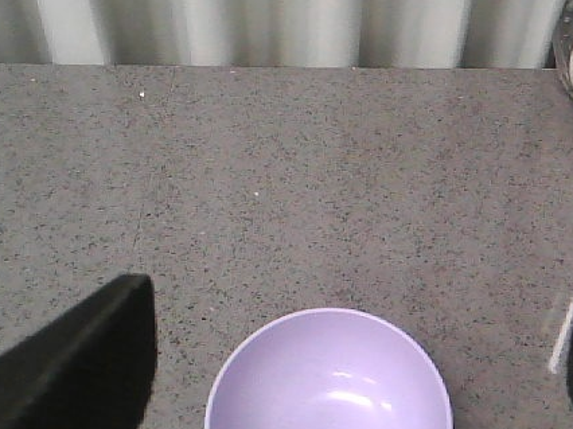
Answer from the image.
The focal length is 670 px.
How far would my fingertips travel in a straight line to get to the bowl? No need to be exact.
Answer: 318 mm
